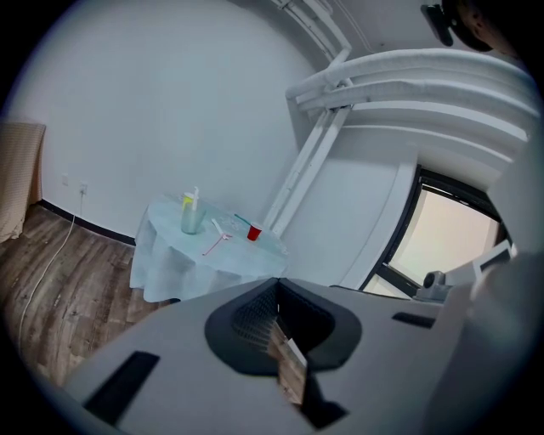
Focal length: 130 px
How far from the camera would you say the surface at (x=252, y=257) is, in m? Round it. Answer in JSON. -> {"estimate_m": 0.50}
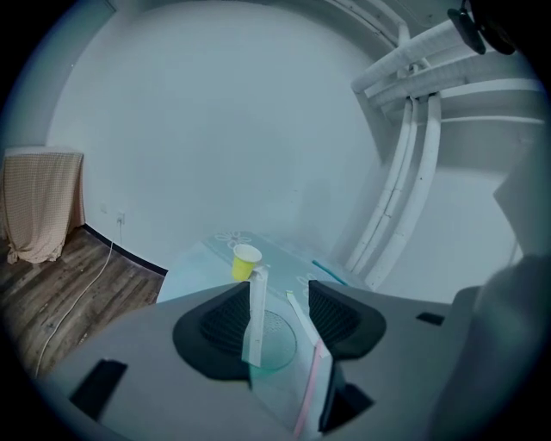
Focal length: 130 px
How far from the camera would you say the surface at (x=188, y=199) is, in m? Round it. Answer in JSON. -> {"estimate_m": 0.71}
